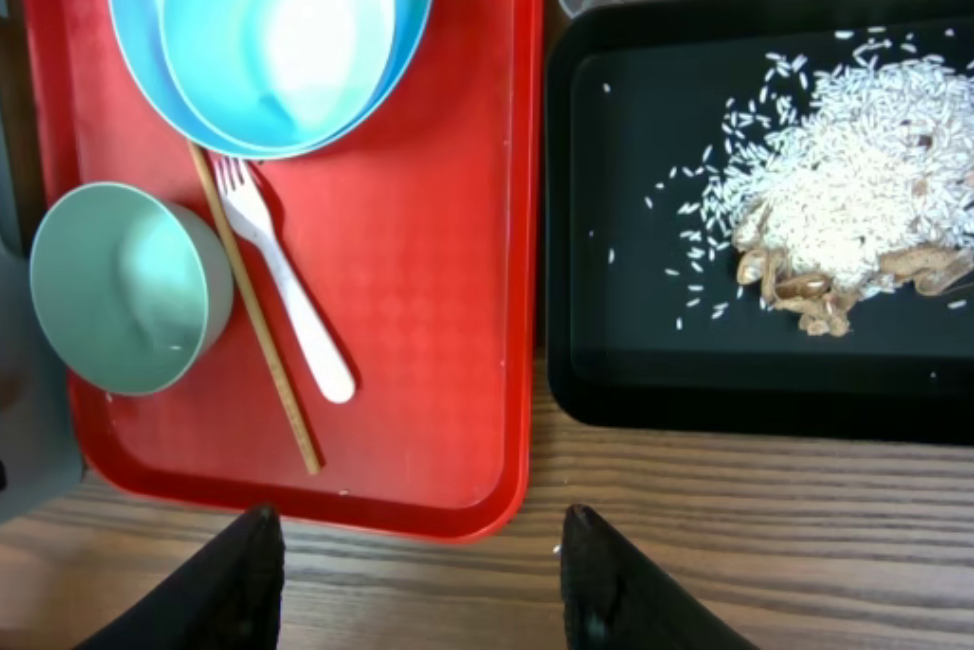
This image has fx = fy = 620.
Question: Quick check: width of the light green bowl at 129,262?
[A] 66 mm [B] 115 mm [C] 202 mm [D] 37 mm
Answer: [B] 115 mm

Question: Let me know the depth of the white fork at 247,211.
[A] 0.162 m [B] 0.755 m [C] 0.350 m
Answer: [C] 0.350 m

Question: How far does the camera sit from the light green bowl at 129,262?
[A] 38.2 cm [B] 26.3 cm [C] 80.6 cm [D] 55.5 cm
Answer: [A] 38.2 cm

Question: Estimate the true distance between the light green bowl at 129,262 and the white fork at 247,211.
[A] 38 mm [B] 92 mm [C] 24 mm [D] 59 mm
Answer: [B] 92 mm

